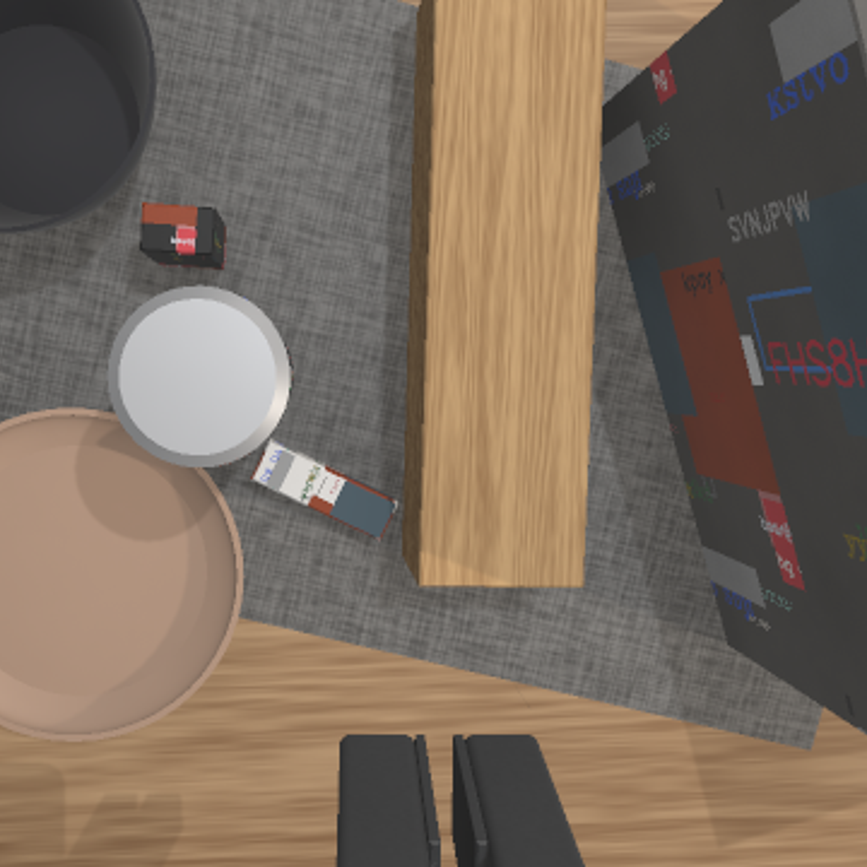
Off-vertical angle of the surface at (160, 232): 90 deg
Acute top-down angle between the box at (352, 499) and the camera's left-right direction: 26 deg
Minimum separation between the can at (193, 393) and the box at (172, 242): 2 centimetres
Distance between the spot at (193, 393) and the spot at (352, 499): 14 centimetres
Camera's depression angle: 81 deg
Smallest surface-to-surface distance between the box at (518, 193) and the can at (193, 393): 5 centimetres
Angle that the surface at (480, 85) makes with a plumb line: 90 deg
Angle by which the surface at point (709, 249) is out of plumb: 0 deg
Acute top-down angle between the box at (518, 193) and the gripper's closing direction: 89 deg
